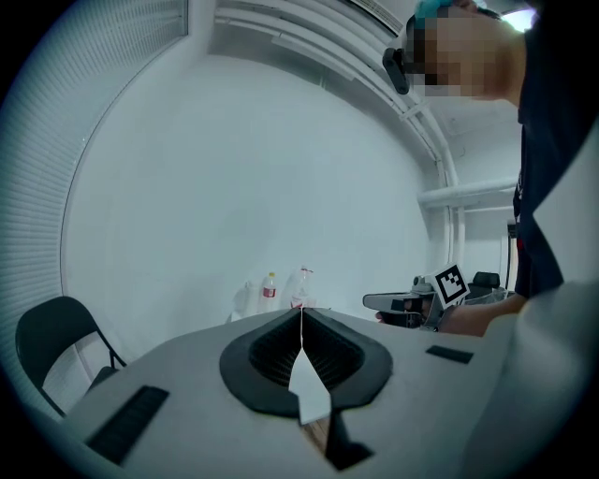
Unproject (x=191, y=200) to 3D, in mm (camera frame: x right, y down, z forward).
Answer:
(-538, -191, 586)

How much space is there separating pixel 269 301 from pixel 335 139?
48.95 inches

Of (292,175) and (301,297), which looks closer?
(301,297)

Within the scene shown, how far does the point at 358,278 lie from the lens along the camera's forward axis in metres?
1.04

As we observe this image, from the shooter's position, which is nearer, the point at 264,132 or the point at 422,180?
the point at 264,132

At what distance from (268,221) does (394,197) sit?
4.325ft

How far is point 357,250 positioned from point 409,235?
3.072ft

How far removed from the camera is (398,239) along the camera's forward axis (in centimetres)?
129.1

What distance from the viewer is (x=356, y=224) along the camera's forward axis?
102.7 cm

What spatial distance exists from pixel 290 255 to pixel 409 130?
107.58 inches

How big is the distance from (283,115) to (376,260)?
4.431 feet

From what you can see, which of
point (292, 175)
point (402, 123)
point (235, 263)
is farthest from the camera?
point (402, 123)

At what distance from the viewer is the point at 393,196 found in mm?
1278

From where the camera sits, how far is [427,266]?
1.69 metres

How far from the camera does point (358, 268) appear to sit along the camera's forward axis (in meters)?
1.03

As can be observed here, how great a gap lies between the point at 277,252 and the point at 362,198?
803 mm

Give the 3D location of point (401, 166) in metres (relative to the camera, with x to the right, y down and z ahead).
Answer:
(1.260, -0.907, 1.410)

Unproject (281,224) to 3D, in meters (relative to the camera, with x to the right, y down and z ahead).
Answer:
(-0.106, -0.080, 0.785)

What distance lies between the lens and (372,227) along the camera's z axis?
1105mm

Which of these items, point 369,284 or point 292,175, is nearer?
point 292,175

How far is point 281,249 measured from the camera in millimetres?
784

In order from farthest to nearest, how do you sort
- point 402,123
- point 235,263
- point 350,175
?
point 402,123 → point 350,175 → point 235,263

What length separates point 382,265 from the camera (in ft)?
3.83
